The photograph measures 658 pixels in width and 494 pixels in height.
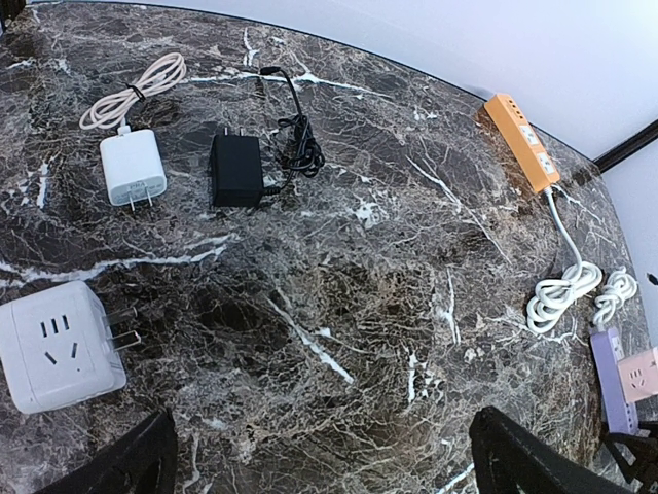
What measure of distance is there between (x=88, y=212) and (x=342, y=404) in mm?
226

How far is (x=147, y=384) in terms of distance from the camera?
0.622ft

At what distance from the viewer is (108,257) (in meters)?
0.21

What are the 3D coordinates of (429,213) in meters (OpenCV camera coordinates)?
(0.107, -0.034, 0.334)

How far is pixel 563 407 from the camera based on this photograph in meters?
0.32

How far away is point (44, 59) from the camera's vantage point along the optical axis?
232 millimetres

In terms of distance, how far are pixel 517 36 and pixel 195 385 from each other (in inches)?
22.55

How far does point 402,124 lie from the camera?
0.37 metres

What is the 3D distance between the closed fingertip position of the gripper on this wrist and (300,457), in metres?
0.14

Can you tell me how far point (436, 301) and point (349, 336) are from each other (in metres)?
0.09

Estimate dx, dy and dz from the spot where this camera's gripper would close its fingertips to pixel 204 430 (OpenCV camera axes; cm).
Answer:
(-7.5, 6.0, 10.0)

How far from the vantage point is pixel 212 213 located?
0.814ft

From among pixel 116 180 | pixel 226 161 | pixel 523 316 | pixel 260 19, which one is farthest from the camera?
pixel 260 19

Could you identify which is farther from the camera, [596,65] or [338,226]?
[596,65]

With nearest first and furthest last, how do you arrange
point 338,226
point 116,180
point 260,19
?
point 116,180
point 338,226
point 260,19

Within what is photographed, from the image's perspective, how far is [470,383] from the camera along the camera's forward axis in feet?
0.92

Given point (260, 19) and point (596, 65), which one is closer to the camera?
point (260, 19)

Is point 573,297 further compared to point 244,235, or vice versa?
point 573,297

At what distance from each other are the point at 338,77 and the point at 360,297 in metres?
0.25

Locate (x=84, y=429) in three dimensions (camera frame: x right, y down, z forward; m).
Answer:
(-0.144, 0.110, 0.162)

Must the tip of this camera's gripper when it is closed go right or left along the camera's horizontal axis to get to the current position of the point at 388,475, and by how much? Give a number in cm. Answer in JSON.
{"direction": "right", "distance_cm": 4.8}

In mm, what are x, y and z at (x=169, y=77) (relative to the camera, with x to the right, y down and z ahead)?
(-120, -136, 241)

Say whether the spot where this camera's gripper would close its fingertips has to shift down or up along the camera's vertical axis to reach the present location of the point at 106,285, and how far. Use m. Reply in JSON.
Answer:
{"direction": "up", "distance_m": 0.030}

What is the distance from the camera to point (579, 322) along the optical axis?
15.21 inches

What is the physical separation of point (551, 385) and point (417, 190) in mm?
272

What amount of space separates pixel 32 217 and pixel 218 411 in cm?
18.7

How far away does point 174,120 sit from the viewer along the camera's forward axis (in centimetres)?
26.3
